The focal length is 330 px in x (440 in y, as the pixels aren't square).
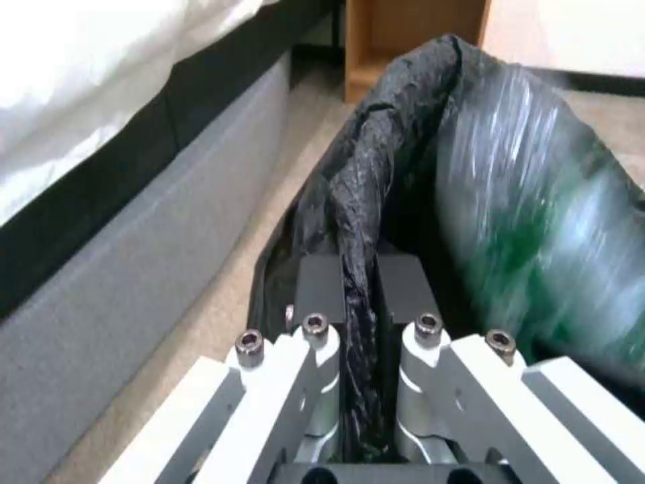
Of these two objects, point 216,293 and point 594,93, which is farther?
point 594,93

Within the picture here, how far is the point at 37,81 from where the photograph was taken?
26.7cm

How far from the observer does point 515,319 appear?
5.14 inches

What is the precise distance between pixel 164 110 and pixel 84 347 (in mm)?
260

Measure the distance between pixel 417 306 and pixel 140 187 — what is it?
0.467 meters

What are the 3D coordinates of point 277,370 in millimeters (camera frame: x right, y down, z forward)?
(-10, 21, 73)

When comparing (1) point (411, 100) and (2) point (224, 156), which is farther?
(2) point (224, 156)

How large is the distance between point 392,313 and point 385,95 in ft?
0.245

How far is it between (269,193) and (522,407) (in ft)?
2.492

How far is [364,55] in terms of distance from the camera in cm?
120.3

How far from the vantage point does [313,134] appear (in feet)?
3.213

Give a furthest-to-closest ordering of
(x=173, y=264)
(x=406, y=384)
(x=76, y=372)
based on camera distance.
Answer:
(x=173, y=264) → (x=76, y=372) → (x=406, y=384)

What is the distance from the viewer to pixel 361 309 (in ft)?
0.324

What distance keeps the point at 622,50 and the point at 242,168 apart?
4.077 feet

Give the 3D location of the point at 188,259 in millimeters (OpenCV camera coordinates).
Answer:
(-227, 17, 551)

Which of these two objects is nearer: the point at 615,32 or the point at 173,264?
the point at 173,264

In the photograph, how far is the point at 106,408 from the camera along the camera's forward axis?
0.464m

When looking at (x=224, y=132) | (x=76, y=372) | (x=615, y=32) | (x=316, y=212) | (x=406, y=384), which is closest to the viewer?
(x=406, y=384)

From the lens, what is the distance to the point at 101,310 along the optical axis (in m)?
0.421

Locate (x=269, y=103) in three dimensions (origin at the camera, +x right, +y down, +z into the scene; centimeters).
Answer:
(-13.1, -25.0, 77.9)

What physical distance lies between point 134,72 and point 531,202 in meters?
0.386

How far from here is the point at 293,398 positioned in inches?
2.77

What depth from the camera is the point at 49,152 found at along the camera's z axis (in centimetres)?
30.0
